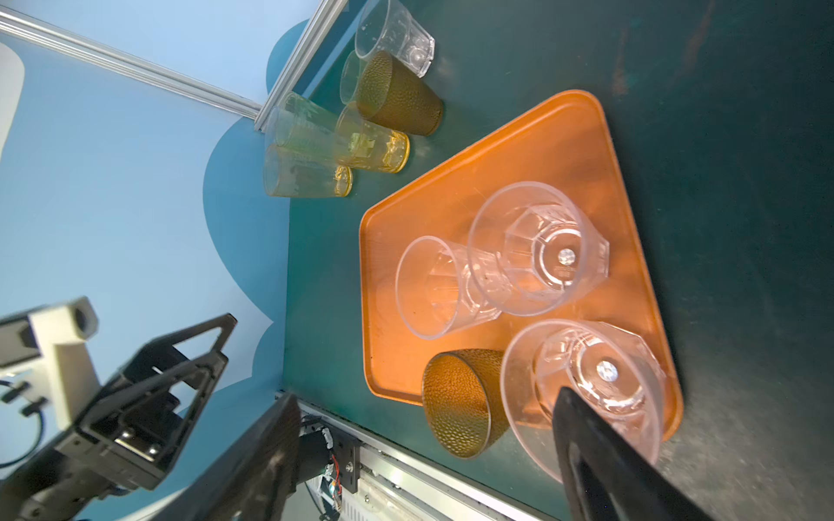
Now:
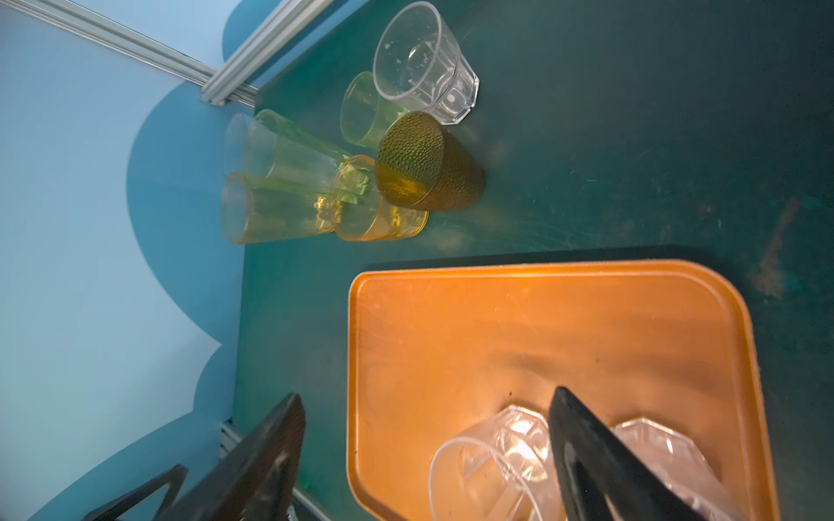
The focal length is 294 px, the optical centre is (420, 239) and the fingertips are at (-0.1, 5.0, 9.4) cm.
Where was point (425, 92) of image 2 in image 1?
[386, 41]
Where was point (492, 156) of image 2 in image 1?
[448, 91]
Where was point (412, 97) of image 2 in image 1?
[378, 47]
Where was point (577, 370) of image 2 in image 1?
[512, 212]
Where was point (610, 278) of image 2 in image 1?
[523, 132]
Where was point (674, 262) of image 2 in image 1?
[557, 96]
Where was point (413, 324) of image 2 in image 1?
[404, 234]
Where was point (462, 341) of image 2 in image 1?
[437, 228]
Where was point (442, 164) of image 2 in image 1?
[393, 78]
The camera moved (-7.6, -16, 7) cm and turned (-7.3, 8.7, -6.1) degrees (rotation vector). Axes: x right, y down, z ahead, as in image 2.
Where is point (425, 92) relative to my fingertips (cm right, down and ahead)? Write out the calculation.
In image 1: (386, 41)
Lens distortion: small, but non-square pixels can throw off triangulation
Depth ≈ 26.9 cm
Right of the camera ≈ 0.4 cm
Down from the camera ≈ -12.6 cm
From the fingertips = (right, down, depth) - fingertips = (0.4, -12.6, 26.9) - (-0.1, 5.0, 9.4) = (0.5, -17.6, 17.5) cm
Between the fingers? no
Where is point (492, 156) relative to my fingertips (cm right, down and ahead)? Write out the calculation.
In image 1: (448, 91)
Lens distortion: small
Without the rotation = (448, 91) rotated by (7.3, -8.7, 6.1) degrees = (422, 44)
Shift in y = 44 - 156 = -112 px
Pixels from centre = 44 - 239 = -195 px
Depth = (focal length × move down - pixels from centre × move ahead) / shift = (294 × (-16) - (-195) × 7) / (-112) = (-4704 - (-1365)) / (-112) = -3339 / (-112) = 29.8 cm
Right of the camera ≈ 7.3 cm
Down from the camera ≈ -7.8 cm
From the fingertips = (right, down, depth) - fingertips = (7.3, -7.8, 29.8) - (-0.1, 5.0, 9.4) = (7.4, -12.8, 20.4) cm
Between the fingers? no
